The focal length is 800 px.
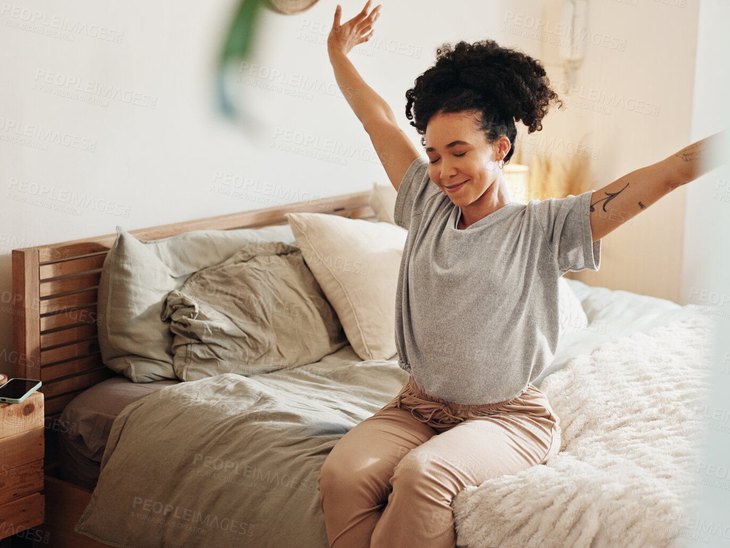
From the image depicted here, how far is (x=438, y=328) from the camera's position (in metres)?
1.52

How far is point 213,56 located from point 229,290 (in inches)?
31.8

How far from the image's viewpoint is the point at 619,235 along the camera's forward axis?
4.03 m

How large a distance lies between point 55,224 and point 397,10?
5.74 feet

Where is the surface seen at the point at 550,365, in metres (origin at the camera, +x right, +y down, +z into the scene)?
(0.48, 0.24, 2.12)

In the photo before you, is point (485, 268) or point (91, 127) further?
point (91, 127)

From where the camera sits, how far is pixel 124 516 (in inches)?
69.2

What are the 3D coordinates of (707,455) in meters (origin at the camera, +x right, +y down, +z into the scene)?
(0.27, 0.15, 0.66)

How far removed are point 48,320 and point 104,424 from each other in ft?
1.10

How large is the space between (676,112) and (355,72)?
8.33 ft

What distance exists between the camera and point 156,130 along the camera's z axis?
94.4 inches

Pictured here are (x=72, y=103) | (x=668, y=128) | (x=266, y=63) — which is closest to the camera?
(x=72, y=103)

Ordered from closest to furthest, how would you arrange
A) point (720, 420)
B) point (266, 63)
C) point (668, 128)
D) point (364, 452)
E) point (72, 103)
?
point (720, 420) → point (364, 452) → point (72, 103) → point (266, 63) → point (668, 128)

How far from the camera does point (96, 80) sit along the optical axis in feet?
7.25

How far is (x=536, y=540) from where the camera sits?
1310 millimetres

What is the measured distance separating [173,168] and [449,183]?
122cm

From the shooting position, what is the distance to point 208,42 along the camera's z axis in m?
2.53

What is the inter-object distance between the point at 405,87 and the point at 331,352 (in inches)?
58.5

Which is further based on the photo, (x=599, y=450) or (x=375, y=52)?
(x=375, y=52)

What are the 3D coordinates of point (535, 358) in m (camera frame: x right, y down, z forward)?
(0.32, 0.16, 1.53)

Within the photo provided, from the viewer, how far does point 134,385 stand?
204 centimetres

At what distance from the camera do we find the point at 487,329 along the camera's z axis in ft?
4.88

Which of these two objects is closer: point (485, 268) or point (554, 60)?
point (485, 268)
